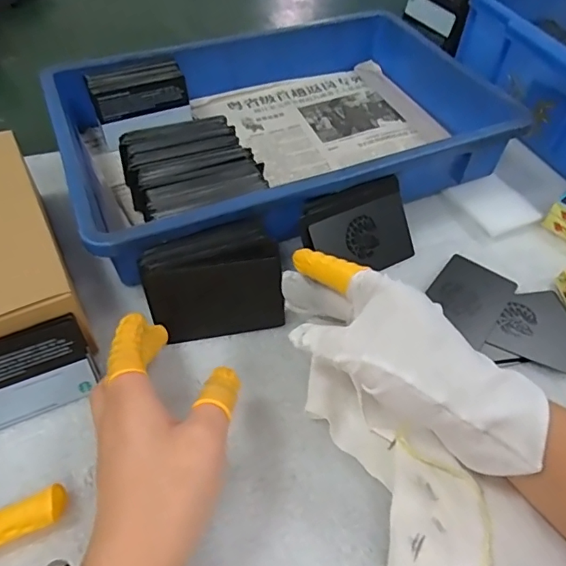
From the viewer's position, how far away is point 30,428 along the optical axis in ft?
0.971

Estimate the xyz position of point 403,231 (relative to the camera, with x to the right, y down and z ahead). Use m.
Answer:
(0.097, -0.041, 0.396)

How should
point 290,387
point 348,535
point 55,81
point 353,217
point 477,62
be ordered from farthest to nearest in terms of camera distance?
point 477,62
point 55,81
point 353,217
point 290,387
point 348,535

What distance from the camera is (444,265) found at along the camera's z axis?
39.1 centimetres

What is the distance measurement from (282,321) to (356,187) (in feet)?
0.382

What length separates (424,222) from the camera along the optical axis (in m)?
0.429

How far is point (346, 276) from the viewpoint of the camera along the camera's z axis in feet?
0.934

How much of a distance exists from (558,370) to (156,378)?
0.270 m

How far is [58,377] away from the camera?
0.980 feet

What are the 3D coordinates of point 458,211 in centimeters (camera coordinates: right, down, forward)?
(15.5, -6.3, 43.7)

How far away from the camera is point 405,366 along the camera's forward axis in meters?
0.241

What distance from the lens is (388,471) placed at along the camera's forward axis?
0.287 meters

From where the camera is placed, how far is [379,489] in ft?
0.925

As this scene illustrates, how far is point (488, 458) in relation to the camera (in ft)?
0.799

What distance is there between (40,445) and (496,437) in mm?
252

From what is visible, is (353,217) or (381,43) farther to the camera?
(381,43)

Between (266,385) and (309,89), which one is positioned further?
(309,89)

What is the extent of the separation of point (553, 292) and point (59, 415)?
0.361 meters

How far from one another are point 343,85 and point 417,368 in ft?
1.297

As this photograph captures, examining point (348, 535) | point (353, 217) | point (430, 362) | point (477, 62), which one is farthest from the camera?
point (477, 62)

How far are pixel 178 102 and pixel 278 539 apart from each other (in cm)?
37.9

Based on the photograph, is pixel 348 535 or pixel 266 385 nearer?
pixel 348 535

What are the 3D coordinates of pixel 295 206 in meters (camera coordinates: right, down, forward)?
(0.009, -0.058, 0.375)
